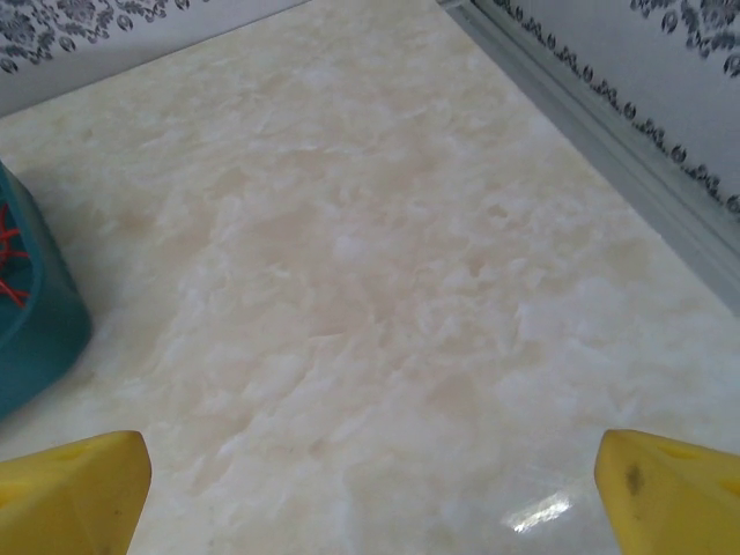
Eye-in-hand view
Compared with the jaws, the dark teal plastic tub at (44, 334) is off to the left.
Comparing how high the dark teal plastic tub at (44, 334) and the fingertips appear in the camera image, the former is higher.
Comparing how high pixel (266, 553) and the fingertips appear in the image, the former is lower.
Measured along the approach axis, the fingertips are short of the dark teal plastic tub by 16 centimetres.
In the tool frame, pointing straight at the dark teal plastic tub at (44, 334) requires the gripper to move down.
